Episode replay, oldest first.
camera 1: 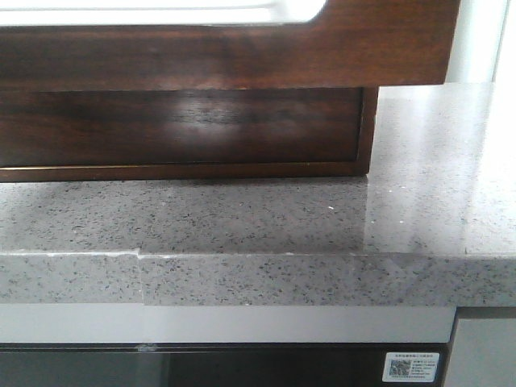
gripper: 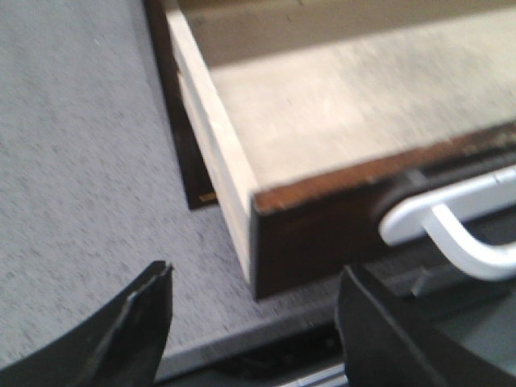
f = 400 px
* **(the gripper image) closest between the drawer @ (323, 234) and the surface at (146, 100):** drawer @ (323, 234)
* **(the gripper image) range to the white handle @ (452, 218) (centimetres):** 16.7
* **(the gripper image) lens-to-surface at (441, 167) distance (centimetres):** 15.5
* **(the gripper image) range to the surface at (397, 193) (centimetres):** 15.8
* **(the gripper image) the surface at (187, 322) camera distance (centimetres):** 29.4
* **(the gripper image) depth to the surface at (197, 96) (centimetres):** 20.7
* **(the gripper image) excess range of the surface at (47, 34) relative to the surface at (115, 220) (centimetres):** 20.2
